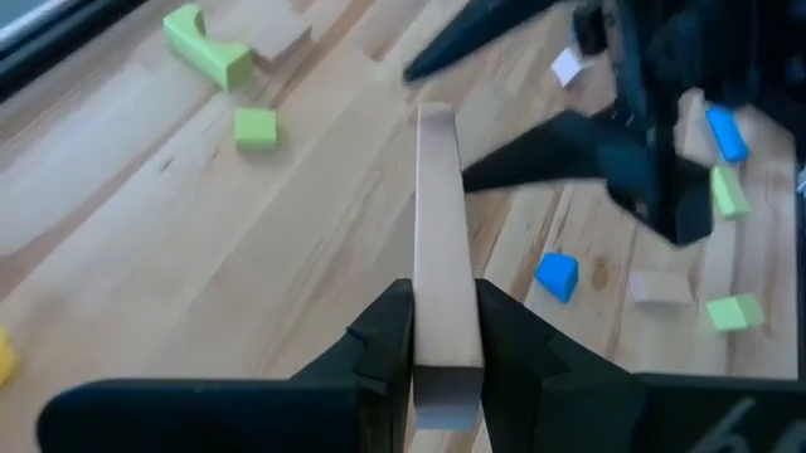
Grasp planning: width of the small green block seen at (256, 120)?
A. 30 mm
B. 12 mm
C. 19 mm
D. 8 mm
A
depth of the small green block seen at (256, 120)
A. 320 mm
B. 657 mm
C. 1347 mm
A
